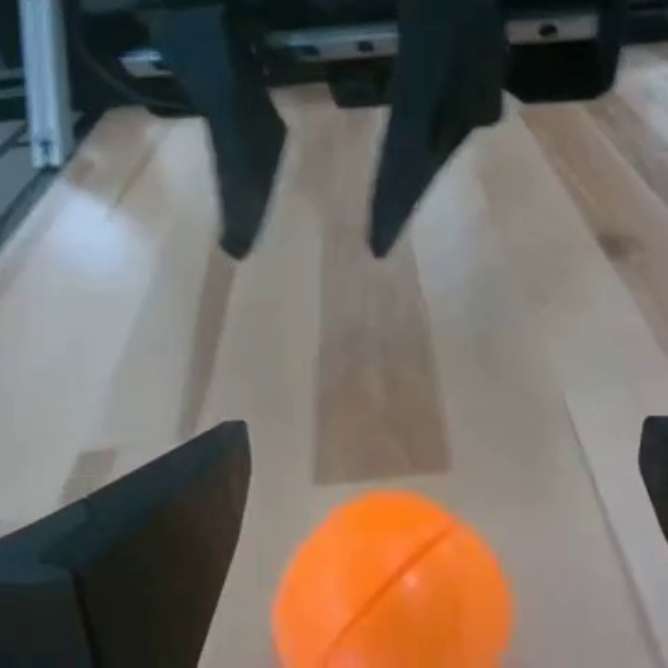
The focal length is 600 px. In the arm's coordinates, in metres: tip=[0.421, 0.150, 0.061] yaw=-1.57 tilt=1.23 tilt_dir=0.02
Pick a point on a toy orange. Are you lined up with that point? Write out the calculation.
Toy orange: pixel (394, 596)
Where the gripper would land if lowered straight down: (450, 533)
Gap right in the picture ~ -0.011 m
Gap up in the picture ~ -0.016 m
Picture right, in the arm's axes = (cos(yaw), sin(yaw)) = (cos(-1.57), sin(-1.57)) = (0.001, -1.000)
Picture up, in the arm's axes = (-sin(yaw), cos(yaw)) = (1.000, 0.001)
Move = gap right * picture right + gap up * picture up = -0.011 * (0.001, -1.000) + (-0.016) * (1.000, 0.001) = (-0.016, 0.011) m
Target = tip + move = (0.421, 0.150) + (-0.016, 0.011) = (0.405, 0.161) m
Length of the move = sqrt((-0.016)**2 + 0.011**2) = 0.019 m
Lined up (within 0.02 m)? 0.019 < 0.02, so yes
